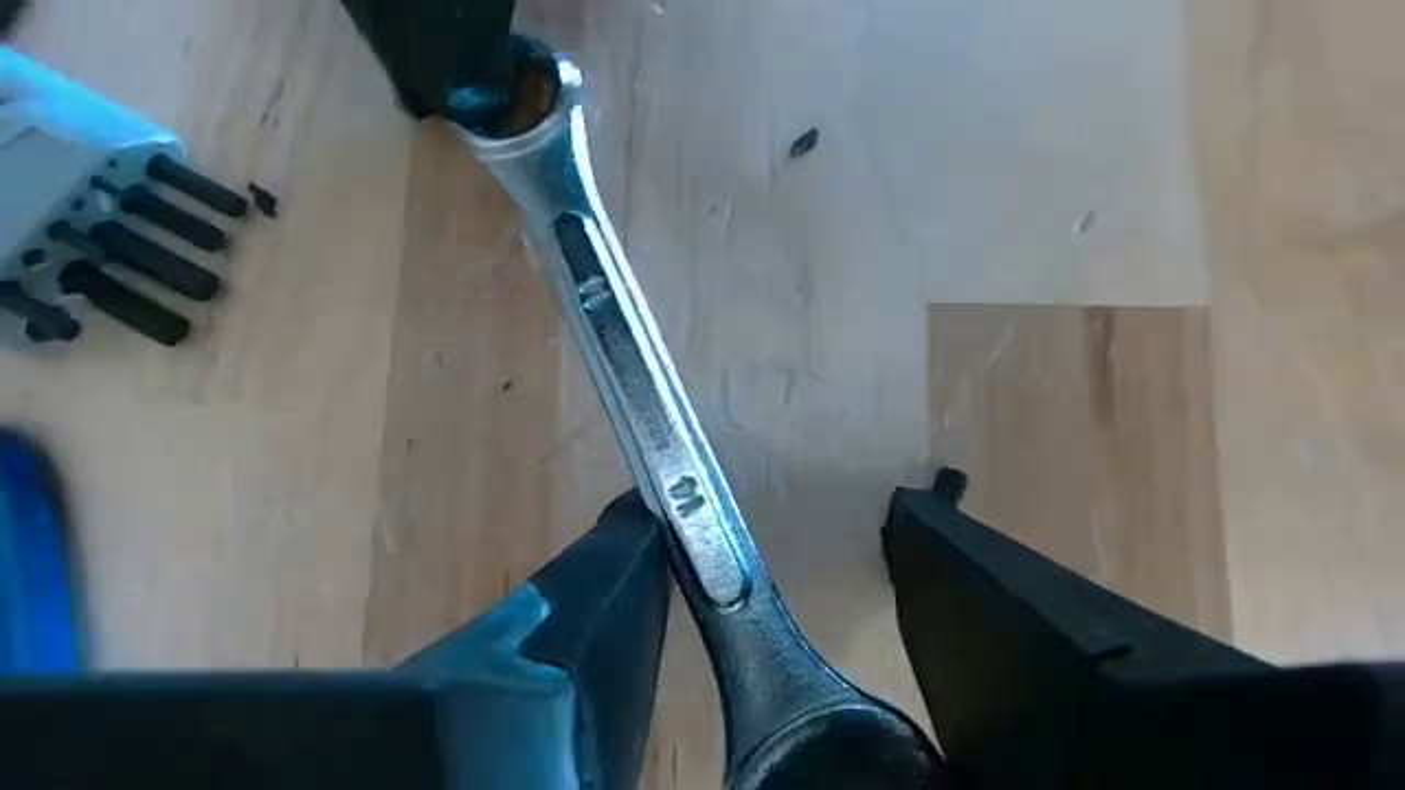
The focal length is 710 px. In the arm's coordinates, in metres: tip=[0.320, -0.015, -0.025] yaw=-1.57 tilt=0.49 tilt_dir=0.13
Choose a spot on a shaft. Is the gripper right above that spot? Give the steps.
Shaft: at (659, 439)
Spot straight below the gripper: (784, 517)
Offset right in the picture ~ -0.016 m
Offset up in the picture ~ 0.010 m
Picture right, in the arm's axes = (cos(yaw), sin(yaw)) = (cos(-1.57), sin(-1.57)) = (0.001, -1.000)
Picture up, in the arm's axes = (-sin(yaw), cos(yaw)) = (1.000, 0.001)
Move = offset right * picture right + offset up * picture up = -0.016 * (0.001, -1.000) + 0.010 * (1.000, 0.001) = (0.010, 0.016) m
Goal = tip + move = (0.320, -0.015) + (0.010, 0.016) = (0.330, 0.001) m
Distance to move = sqrt(0.010**2 + 0.016**2) = 0.019 m
Lined up (within 0.02 m)? 0.019 < 0.02, so yes
